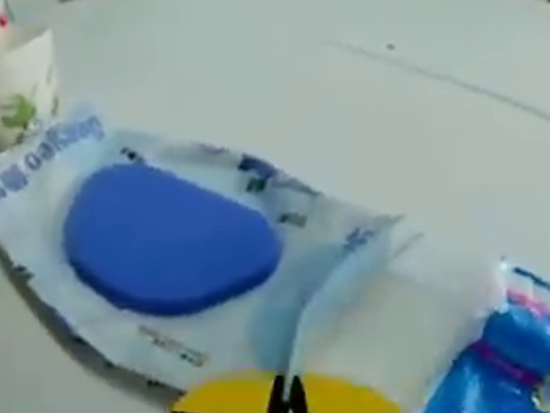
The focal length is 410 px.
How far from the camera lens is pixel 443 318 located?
152 millimetres

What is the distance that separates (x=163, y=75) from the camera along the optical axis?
1.073 feet

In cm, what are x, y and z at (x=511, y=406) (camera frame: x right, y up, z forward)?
(8.5, -7.4, 12.1)

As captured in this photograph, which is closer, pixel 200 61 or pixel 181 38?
pixel 200 61

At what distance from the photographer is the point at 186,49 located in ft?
1.206

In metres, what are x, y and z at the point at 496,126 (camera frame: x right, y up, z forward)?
(0.166, 0.058, 0.275)

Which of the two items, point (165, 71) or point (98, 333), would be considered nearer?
point (98, 333)

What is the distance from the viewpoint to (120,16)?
1.528 ft

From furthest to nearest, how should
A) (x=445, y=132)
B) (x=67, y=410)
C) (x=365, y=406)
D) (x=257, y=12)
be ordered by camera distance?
(x=257, y=12) → (x=445, y=132) → (x=67, y=410) → (x=365, y=406)

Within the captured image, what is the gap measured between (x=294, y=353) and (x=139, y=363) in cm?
5.6

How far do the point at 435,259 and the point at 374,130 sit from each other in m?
0.117

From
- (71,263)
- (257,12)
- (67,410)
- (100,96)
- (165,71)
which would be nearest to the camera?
(67,410)

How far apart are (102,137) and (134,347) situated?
5.66 inches

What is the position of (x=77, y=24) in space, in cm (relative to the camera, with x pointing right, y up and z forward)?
(-25.7, 23.1, 45.4)

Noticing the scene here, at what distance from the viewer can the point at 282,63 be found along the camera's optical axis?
34.1cm

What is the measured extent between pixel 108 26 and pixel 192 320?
0.419m

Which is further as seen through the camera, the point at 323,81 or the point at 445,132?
the point at 323,81

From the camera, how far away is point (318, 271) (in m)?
0.169

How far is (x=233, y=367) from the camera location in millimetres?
138

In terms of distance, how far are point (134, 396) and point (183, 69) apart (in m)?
0.274

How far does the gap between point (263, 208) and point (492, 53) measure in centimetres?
34.7

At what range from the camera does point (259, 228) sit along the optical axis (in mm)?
185

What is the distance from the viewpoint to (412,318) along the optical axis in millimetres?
154
